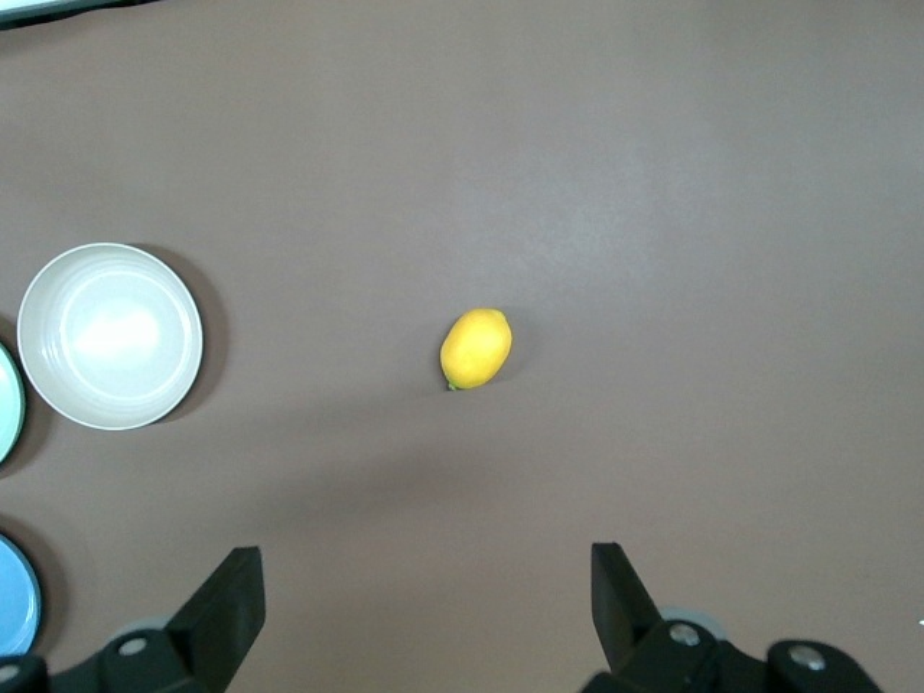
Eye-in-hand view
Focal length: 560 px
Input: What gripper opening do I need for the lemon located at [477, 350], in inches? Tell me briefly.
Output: The width of the lemon located at [477, 350] is 3.0 in.
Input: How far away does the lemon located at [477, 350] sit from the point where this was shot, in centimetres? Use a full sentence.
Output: In camera coordinates, the lemon located at [477, 350] has a depth of 54.2 cm.
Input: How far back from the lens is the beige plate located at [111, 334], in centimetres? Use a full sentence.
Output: From the lens, the beige plate located at [111, 334] is about 59.8 cm away.
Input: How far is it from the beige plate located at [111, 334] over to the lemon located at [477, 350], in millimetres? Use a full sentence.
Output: Measured in 3D, the distance from the beige plate located at [111, 334] to the lemon located at [477, 350] is 397 mm.
